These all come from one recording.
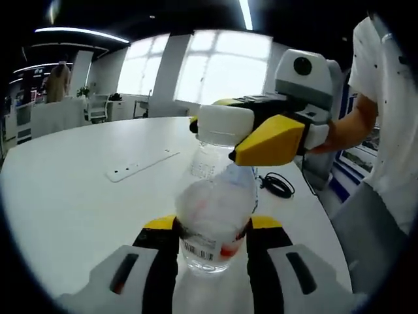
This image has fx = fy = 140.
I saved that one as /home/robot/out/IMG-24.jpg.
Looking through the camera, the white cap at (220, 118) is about 7.1 cm away.
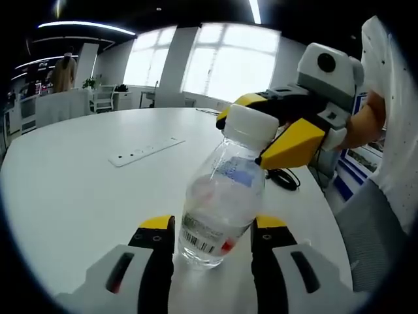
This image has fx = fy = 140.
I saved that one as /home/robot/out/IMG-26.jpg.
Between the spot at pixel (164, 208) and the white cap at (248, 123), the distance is 19.4 cm.
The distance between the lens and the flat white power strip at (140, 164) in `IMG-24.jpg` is 35.6 cm.
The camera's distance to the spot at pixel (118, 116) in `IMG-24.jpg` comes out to 260.0 cm.
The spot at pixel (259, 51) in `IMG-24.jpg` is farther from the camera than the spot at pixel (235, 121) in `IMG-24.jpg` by 188.8 cm.
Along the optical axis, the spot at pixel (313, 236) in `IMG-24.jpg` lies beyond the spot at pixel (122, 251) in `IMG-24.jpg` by 16.6 cm.
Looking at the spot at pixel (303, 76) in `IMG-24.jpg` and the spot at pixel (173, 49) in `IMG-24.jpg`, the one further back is the spot at pixel (173, 49) in `IMG-24.jpg`.
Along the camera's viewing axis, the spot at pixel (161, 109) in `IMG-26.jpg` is 100.8 cm out.
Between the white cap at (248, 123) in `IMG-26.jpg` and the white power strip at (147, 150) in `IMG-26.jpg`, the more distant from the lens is the white power strip.
